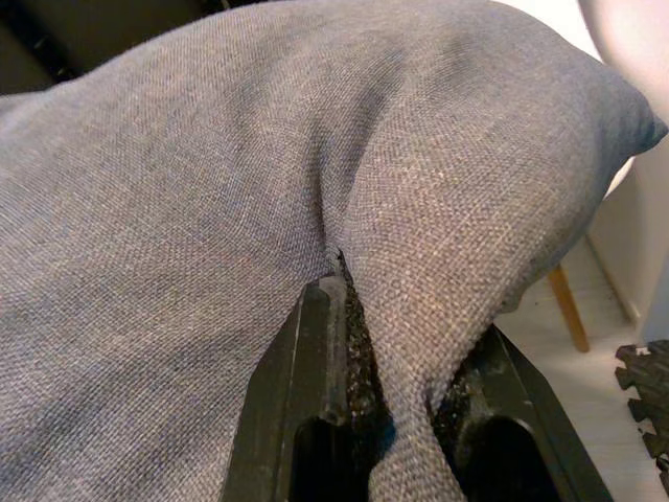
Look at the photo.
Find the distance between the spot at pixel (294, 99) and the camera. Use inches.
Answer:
4.6 inches, roughly.
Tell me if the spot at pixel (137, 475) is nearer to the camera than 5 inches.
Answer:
Yes.
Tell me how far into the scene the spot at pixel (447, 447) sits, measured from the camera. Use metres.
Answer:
The camera is 0.061 metres from the spot at pixel (447, 447).
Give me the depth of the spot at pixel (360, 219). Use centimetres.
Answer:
8.6 centimetres, roughly.
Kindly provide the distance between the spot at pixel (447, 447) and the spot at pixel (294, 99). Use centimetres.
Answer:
I'd say 9.3 centimetres.
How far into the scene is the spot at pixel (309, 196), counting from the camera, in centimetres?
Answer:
It's about 10.8 centimetres away.
